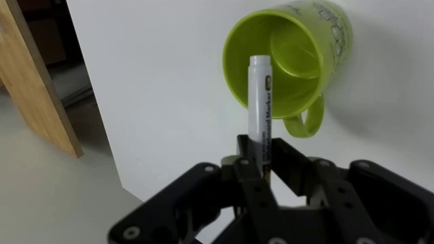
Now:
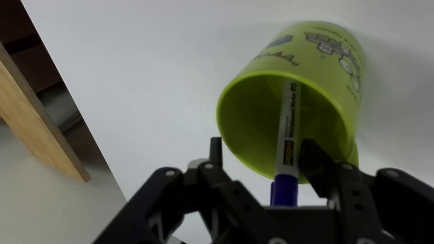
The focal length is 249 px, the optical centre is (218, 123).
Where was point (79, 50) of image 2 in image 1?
[101, 15]
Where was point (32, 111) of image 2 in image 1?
[37, 79]
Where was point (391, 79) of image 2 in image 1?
[374, 58]
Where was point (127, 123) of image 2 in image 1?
[134, 92]
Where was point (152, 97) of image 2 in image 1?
[163, 66]
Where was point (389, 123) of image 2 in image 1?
[369, 99]
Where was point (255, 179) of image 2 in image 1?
hidden
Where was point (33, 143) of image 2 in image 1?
[31, 113]
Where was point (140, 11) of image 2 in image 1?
out of view
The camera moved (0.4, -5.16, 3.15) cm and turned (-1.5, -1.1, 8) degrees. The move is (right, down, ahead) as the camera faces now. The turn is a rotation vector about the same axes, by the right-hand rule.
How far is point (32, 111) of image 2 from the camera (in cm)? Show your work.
Match in image 1: (37, 79)
Lens distortion: small
Without the rotation = (37, 79) rotated by (1.5, 1.1, -8) degrees = (39, 98)
Shift in y = 98 - 111 = -13 px
Pixels from centre = 98 - 123 = -25 px
Depth = (focal length · move down - pixels from centre · move ahead) / shift = (249 · (-5.16) - (-25) · 3.15) / (-13) = (-1284.84 - (-78.75)) / (-13) = -1206.09 / (-13) = 92.8 cm
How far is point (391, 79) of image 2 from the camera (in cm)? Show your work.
Match in image 1: (374, 58)
Lens distortion: small
Without the rotation = (374, 58) rotated by (1.5, 1.1, -8) degrees = (371, 28)
Shift in y = 28 - 79 = -51 px
Pixels from centre = 28 - 123 = -95 px
Depth = (focal length · move down - pixels from centre · move ahead) / shift = (249 · (-5.16) - (-95) · 3.15) / (-51) = (-1284.84 - (-299.25)) / (-51) = -985.59 / (-51) = 19.3 cm
